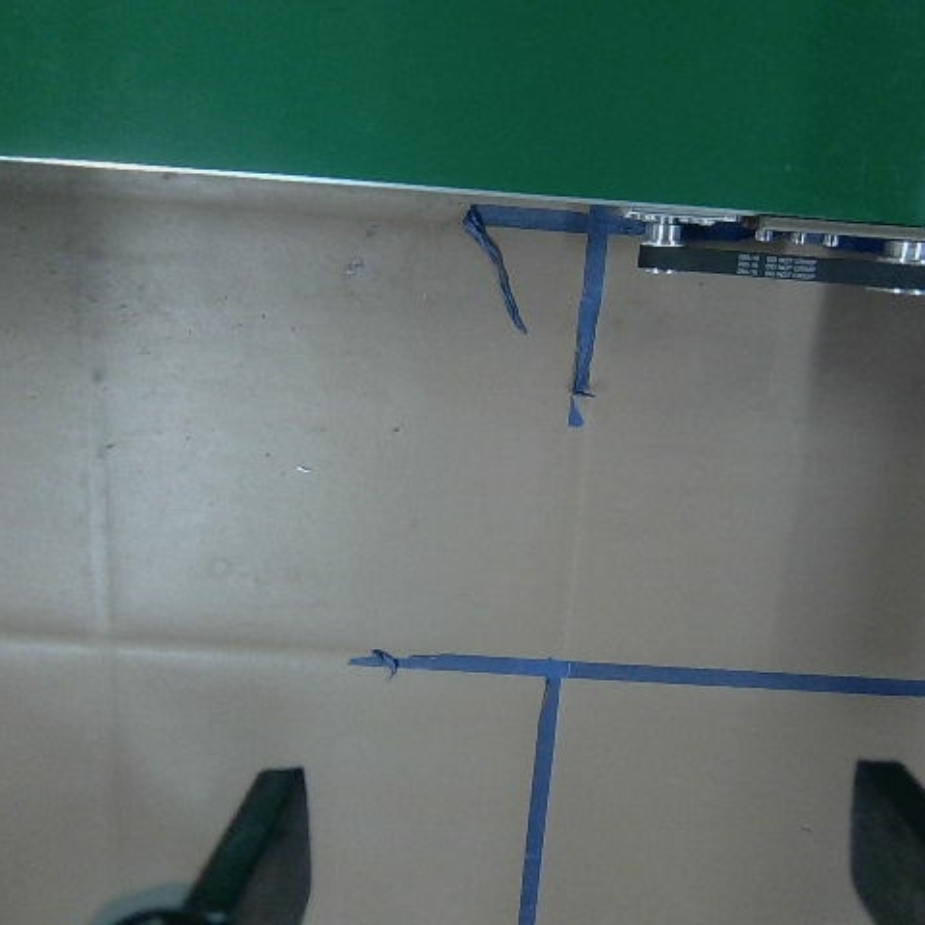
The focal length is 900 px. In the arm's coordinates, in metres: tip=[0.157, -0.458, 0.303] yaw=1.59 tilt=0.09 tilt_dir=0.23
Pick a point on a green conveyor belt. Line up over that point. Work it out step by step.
Green conveyor belt: pixel (428, 76)
Going straight down, the gripper lands at: (521, 458)
Offset right in the image ≈ -0.036 m
Offset up in the image ≈ 0.170 m
Image right, in the arm's axes = (cos(yaw), sin(yaw)) = (cos(1.59), sin(1.59)) = (-0.019, 1.000)
Image up, in the arm's axes = (-sin(yaw), cos(yaw)) = (-1.000, -0.019)
Move = offset right × image right + offset up × image up = -0.036 × (-0.019, 1.000) + 0.170 × (-1.000, -0.019) = (-0.169, -0.039) m
New position = tip + move = (0.157, -0.458) + (-0.169, -0.039) = (-0.012, -0.497) m
Length of the move = √((-0.169)² + (-0.039)²) = 0.173 m
Lined up before moving (within 0.02 m)? 0.173 ≥ 0.02, so no
